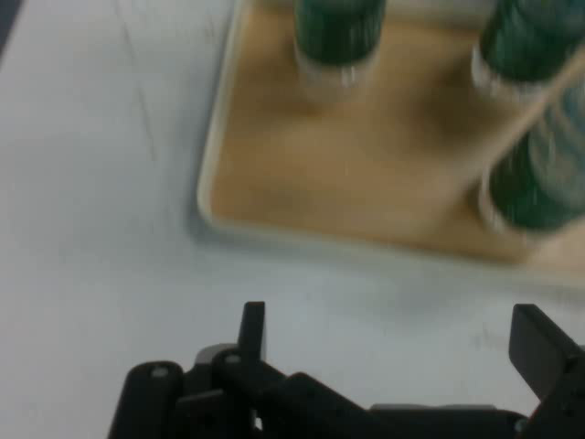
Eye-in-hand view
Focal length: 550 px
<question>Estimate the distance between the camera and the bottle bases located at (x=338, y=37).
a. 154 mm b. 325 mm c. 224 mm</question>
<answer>b</answer>
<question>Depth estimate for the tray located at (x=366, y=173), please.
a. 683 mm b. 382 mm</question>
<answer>b</answer>
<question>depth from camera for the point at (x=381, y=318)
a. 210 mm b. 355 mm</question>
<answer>b</answer>
